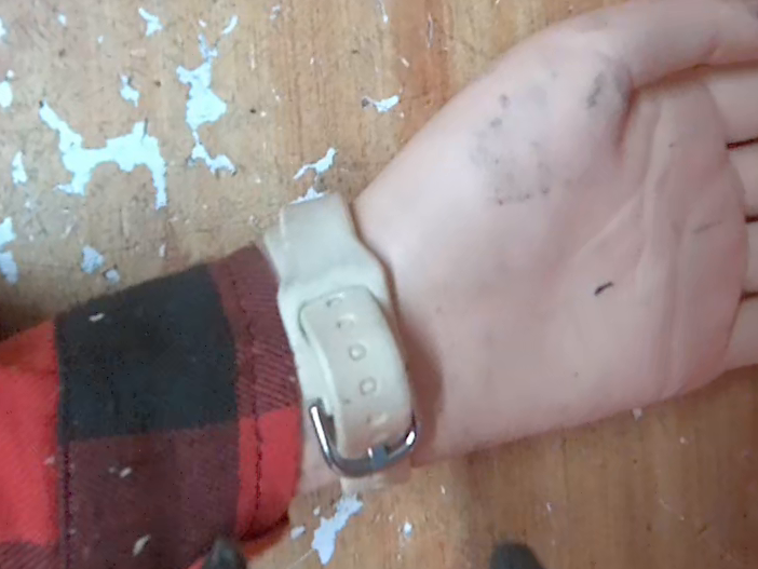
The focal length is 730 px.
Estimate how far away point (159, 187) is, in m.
0.179
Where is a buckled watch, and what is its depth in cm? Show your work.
Position in the image: (350, 330)
Opposite edges: (291, 348), (395, 323)
Apparent size = sqrt((395 - 291)^2 + (348 - 323)^2) = 107 px
True size ≈ 2.0 cm
Distance from the camera = focal length * true size / apparent size = 730 * 2.0 / 107 = 13.6 cm
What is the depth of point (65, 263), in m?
0.175
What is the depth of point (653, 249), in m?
0.165
